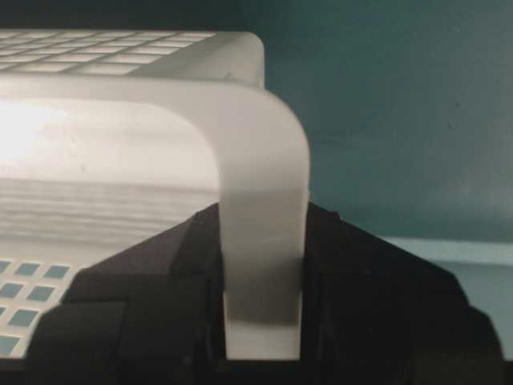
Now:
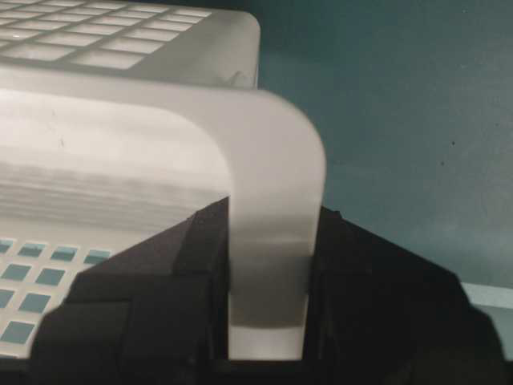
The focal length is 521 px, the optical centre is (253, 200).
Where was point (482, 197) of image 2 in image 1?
[490, 157]
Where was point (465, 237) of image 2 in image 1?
[480, 199]
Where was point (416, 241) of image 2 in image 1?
[432, 207]
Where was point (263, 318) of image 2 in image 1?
moved
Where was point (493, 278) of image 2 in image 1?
out of view
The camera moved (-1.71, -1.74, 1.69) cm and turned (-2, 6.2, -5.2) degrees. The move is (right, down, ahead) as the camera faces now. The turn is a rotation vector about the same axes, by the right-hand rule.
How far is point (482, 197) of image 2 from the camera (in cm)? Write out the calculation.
Same point in image 1: (490, 157)
Lens distortion: small
Corrected for the turn = (490, 157) rotated by (2, -6.2, 5.2) degrees = (429, 159)
Shift in x = 429 - 482 = -53 px
Pixels from centre = 429 - 253 = 176 px
Depth = (focal length * move right - pixels from centre * move ahead) / shift = (521 * (-1.71) - 176 * 1.69) / (-53) = (-890.91 - 297.44) / (-53) = -1188.35 / (-53) = 22.4 cm
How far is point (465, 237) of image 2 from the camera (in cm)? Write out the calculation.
Same point in image 1: (480, 199)
Lens distortion: small
Corrected for the turn = (480, 199) rotated by (2, -6.2, 5.2) degrees = (416, 198)
Shift in x = 416 - 465 = -49 px
Pixels from centre = 416 - 253 = 163 px
Depth = (focal length * move right - pixels from centre * move ahead) / shift = (521 * (-1.71) - 163 * 1.69) / (-49) = (-890.91 - 275.47) / (-49) = -1166.38 / (-49) = 23.8 cm
